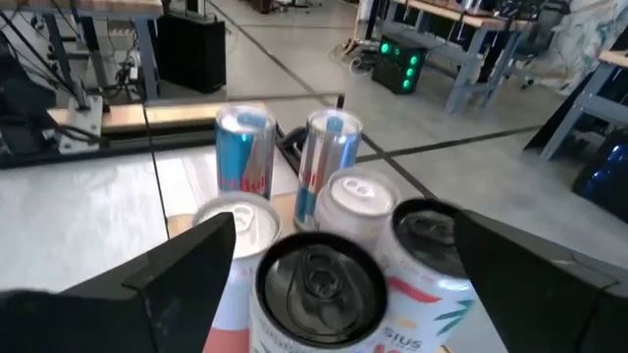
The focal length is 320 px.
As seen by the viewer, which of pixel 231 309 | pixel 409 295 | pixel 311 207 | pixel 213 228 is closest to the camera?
pixel 213 228

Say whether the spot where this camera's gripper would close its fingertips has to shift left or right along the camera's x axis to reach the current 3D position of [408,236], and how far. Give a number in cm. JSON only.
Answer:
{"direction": "right", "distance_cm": 3.6}

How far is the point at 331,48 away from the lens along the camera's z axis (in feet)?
13.493

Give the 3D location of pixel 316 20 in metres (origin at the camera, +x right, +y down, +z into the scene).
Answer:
(0.052, -2.506, 5.093)

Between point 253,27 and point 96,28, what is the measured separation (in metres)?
2.037

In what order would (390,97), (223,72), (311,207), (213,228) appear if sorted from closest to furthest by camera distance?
1. (213,228)
2. (311,207)
3. (223,72)
4. (390,97)

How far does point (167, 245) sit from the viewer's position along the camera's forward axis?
7.8 cm

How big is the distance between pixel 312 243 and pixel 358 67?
375.8 centimetres

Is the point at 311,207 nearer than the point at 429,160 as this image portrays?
Yes

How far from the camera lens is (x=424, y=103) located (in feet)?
10.082

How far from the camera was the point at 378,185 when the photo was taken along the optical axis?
242 mm

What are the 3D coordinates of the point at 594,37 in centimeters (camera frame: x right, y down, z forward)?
(287.8, -141.5, 323.0)

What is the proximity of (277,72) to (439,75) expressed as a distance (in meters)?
1.760

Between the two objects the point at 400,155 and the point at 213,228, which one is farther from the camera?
the point at 400,155

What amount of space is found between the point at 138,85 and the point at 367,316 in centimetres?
224.6

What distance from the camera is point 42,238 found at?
0.357m

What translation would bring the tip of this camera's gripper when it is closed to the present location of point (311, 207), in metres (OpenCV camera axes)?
(-0.012, 0.014, 0.215)

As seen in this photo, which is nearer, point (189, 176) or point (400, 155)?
point (189, 176)

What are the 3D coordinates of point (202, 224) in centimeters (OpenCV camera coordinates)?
(-3.2, 1.4, 9.3)

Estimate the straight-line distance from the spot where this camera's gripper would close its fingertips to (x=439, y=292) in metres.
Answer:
0.067

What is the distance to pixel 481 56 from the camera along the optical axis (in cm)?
295.1

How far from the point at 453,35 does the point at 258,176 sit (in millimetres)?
3299

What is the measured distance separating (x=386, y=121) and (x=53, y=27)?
8.168 feet

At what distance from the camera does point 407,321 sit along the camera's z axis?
0.527 ft

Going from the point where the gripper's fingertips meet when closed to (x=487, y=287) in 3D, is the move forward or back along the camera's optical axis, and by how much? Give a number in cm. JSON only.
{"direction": "back", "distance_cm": 2.3}

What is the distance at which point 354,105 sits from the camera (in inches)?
111.13

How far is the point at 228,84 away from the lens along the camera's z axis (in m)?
2.822
